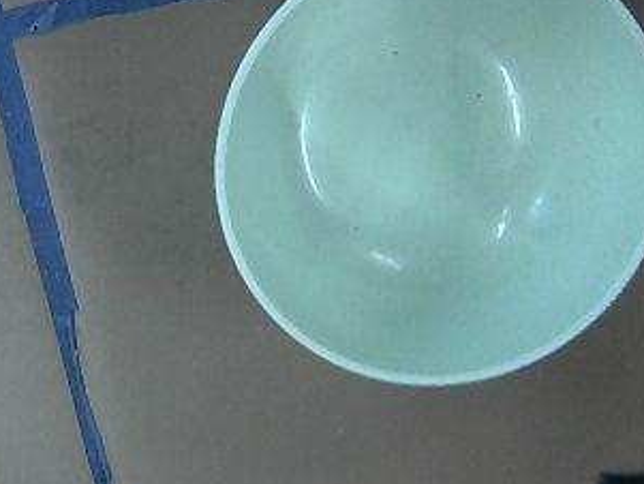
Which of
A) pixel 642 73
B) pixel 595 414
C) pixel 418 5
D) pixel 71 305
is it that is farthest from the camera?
pixel 595 414

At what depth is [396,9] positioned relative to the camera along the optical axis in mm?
324

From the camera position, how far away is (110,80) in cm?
32.5

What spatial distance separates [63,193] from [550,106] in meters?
0.17

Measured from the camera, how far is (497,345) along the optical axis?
0.32m

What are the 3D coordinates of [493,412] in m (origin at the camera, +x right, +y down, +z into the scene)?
(0.062, 0.062, 0.384)

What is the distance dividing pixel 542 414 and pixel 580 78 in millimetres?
134

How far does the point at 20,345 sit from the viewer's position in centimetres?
34.8

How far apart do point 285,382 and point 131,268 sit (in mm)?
70

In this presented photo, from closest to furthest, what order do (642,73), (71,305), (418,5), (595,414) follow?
(642,73) < (418,5) < (71,305) < (595,414)

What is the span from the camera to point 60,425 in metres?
0.36

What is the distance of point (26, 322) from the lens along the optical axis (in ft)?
1.14

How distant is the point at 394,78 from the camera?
0.34m

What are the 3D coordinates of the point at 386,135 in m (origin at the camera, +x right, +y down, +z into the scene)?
(0.022, -0.036, 0.342)

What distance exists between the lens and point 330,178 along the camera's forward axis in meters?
0.34

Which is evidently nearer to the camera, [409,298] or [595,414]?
[409,298]

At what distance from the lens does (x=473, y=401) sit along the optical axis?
0.38 m

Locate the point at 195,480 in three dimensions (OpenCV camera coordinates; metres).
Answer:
(-0.047, 0.087, 0.374)

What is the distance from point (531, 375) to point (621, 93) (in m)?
0.12

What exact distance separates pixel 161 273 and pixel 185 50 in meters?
0.08

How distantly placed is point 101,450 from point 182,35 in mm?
154

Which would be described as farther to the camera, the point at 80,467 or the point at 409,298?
the point at 80,467
